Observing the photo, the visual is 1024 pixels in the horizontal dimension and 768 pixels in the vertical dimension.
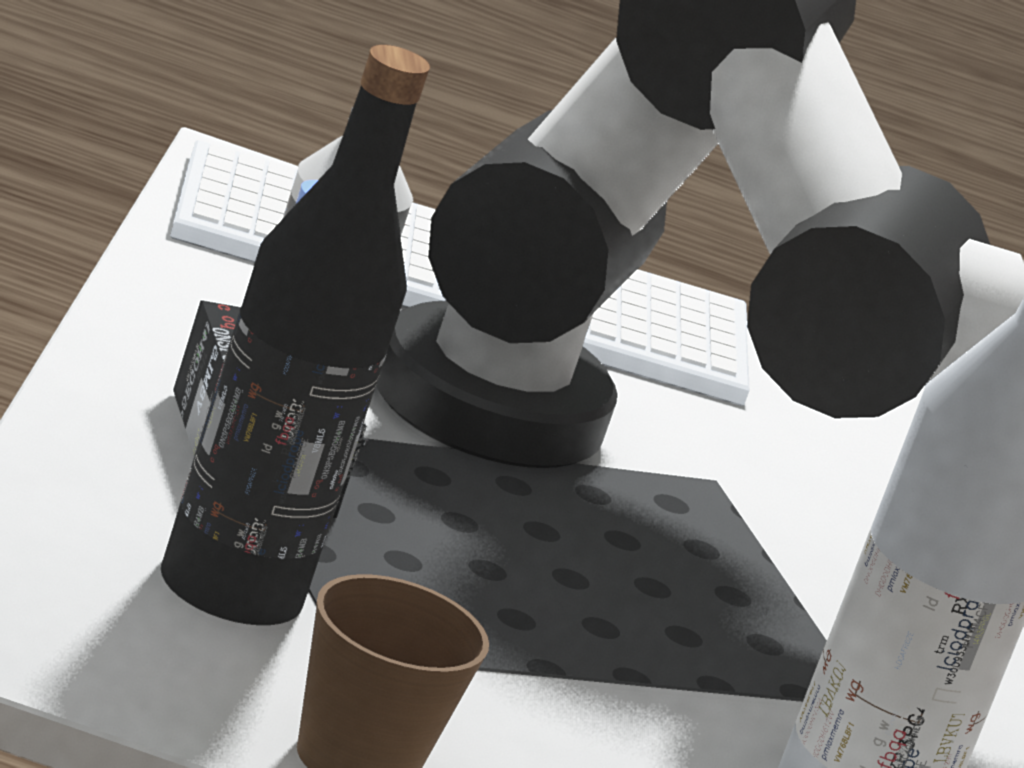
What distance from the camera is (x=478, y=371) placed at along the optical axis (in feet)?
8.193

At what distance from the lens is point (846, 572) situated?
8.219ft

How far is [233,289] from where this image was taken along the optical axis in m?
2.593

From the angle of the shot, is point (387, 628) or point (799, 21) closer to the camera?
point (387, 628)

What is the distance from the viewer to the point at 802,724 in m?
2.222

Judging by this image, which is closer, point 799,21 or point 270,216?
point 799,21

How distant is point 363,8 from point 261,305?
3287 millimetres

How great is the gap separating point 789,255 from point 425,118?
291.3cm

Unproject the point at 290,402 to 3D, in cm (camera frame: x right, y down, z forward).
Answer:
(-10.9, 0.9, 218.5)

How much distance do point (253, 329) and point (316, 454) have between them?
2.79 inches

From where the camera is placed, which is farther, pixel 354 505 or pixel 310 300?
pixel 354 505

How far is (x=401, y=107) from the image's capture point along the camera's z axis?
2.146 m

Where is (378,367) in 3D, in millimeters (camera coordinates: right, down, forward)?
(-66, -8, 2203)

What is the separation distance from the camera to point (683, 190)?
5224 mm

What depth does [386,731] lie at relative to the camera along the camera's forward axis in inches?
82.75

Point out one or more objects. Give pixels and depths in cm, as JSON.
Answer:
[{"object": "cup", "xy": [384, 672], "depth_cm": 208.2}]

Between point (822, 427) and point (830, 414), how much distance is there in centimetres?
36.9

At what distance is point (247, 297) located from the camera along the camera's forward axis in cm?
219.3
